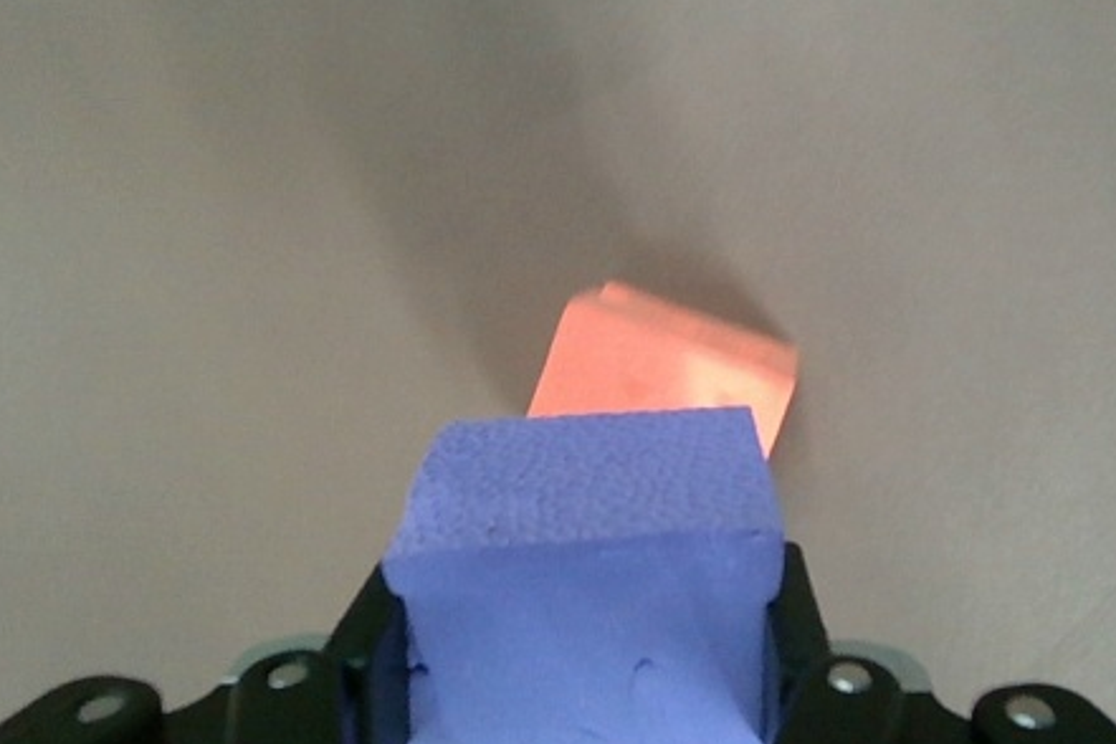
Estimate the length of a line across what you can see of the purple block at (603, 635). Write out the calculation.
Actual size ≈ 4.9 cm
Opposite edges: (411, 635), (765, 635)
Apparent size = 765 - 411 = 354 px
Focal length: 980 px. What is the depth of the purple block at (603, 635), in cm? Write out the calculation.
Depth = focal length * actual size / apparent size = 980 * 4.9 / 354 = 13.6 cm
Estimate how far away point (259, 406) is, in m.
0.327
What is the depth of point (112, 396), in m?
0.333
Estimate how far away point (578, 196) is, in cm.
30.8
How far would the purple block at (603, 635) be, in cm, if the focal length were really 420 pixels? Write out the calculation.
Depth = focal length * actual size / apparent size = 420 * 4.9 / 354 = 5.8 cm
